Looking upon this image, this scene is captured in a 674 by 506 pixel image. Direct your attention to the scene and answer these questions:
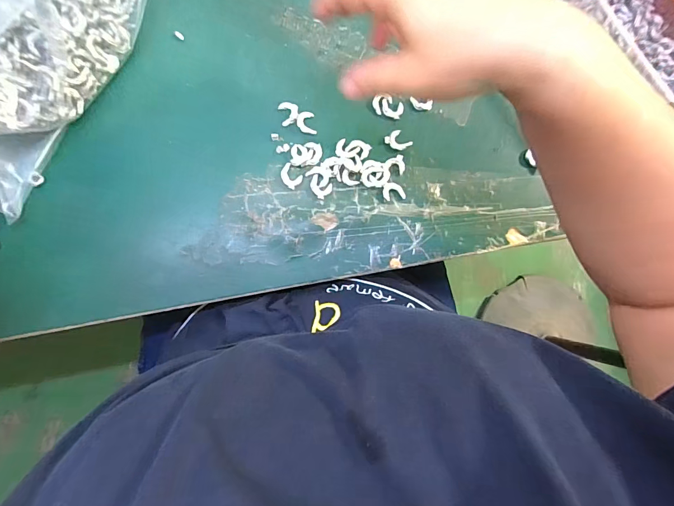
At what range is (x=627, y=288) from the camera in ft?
0.75

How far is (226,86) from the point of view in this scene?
30.1 centimetres

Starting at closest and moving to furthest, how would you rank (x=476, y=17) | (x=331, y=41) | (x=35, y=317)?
(x=476, y=17), (x=35, y=317), (x=331, y=41)

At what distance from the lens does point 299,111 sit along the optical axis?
0.30m

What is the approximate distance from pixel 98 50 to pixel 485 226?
335 mm

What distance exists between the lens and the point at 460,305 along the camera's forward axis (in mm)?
1074

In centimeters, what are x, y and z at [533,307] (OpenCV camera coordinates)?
(54.0, 15.0, 100.1)

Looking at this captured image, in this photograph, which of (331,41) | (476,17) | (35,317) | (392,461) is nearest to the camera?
(392,461)

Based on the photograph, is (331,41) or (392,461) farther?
(331,41)

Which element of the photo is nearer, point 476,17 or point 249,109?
point 476,17

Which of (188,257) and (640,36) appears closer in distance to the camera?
(188,257)

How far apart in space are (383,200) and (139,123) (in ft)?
0.67

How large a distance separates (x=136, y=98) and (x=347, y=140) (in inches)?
6.78

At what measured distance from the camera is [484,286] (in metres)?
1.05

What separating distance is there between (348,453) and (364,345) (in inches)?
1.99

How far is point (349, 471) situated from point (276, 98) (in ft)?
0.90

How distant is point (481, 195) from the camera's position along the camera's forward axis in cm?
31.9

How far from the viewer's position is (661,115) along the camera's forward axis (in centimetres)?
17.6

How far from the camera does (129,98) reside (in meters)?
0.29

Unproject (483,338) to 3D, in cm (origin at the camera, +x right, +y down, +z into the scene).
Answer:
(7.8, 4.5, 19.4)

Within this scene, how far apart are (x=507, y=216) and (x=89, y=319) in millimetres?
350

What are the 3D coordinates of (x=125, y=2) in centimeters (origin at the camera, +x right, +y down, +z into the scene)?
(-16.8, -19.9, 29.0)

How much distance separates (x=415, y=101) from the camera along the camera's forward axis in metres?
0.32
